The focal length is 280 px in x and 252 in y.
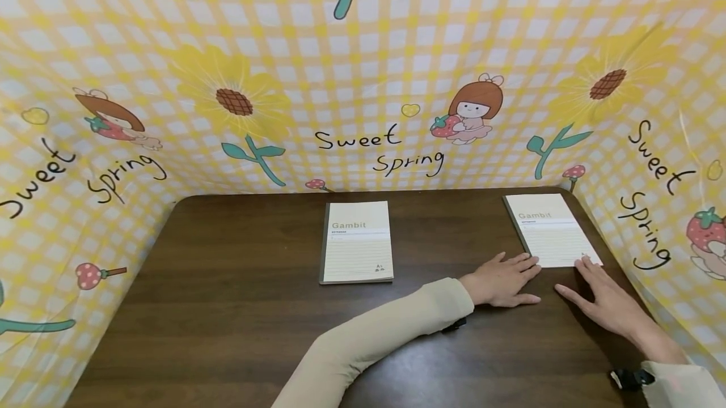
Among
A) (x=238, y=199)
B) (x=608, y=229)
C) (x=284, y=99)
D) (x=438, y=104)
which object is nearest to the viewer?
(x=284, y=99)

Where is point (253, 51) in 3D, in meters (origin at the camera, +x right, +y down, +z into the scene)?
(-0.160, -0.224, 0.366)

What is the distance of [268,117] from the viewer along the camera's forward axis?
47.5 cm

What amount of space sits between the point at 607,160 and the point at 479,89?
36.7 centimetres

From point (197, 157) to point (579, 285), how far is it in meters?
0.816

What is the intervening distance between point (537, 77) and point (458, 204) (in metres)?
0.331

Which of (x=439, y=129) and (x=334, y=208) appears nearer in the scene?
(x=439, y=129)

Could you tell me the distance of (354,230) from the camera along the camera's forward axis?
23.93 inches

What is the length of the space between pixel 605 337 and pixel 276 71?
0.717 m

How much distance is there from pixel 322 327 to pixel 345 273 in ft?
0.381

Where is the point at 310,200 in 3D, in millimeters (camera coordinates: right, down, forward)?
(-164, -10, 707)

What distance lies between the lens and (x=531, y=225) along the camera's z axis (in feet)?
2.065

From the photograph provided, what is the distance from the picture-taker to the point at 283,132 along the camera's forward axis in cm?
50.1

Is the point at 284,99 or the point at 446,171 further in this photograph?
the point at 446,171

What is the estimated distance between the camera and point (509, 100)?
48.2 centimetres

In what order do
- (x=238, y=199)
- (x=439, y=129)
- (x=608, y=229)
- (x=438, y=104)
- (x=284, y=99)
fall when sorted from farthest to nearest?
1. (x=238, y=199)
2. (x=608, y=229)
3. (x=439, y=129)
4. (x=438, y=104)
5. (x=284, y=99)

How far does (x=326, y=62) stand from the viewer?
0.381 m

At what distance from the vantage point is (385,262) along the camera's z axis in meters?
0.556

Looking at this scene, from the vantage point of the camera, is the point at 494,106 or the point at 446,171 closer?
the point at 494,106

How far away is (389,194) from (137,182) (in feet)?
1.877

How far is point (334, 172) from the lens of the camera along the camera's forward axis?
0.621 metres

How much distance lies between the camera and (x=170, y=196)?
2.295 ft

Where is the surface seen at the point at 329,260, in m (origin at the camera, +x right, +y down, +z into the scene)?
(-0.091, 0.128, 0.564)
